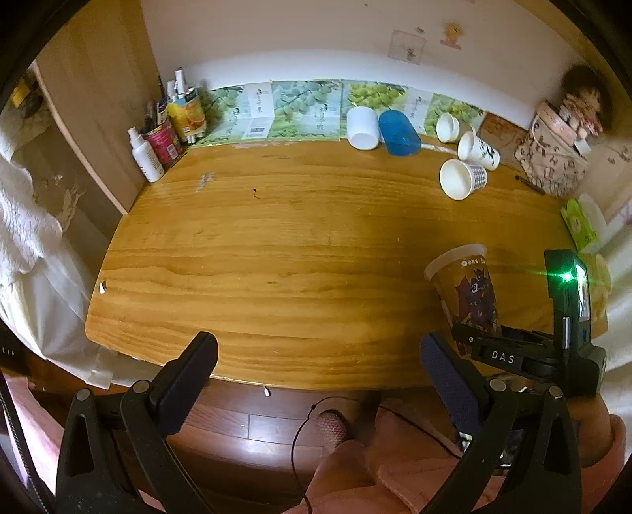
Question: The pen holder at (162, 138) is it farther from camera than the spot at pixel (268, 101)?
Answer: no

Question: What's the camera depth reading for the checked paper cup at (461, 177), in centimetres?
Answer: around 34.9 cm

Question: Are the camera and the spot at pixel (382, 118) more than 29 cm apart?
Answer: yes

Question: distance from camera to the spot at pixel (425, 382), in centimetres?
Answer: around 24.9 cm

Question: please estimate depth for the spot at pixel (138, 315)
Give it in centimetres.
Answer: around 28.3 cm

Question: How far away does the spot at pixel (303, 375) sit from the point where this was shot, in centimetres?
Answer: around 25.7 cm

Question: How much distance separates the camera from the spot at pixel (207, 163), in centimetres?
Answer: around 42.6 cm

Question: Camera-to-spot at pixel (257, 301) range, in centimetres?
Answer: around 29.8 cm

